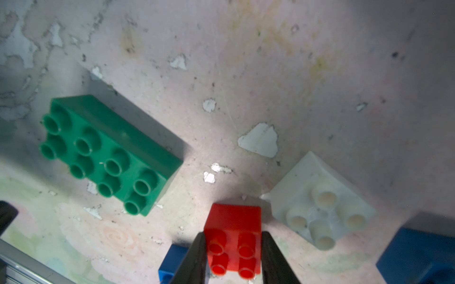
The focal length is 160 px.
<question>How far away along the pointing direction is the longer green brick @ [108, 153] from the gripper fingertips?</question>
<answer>Approx. 7 millimeters.</answer>
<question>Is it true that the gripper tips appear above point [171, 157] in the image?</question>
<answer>No.</answer>
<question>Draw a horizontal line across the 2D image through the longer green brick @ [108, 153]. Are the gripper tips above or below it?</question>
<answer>In the 2D image, the gripper tips are below the longer green brick @ [108, 153].</answer>
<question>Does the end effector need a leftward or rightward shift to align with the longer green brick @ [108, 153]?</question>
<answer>Confirmed: left.</answer>
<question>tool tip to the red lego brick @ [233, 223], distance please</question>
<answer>My estimate: 11 millimeters.</answer>
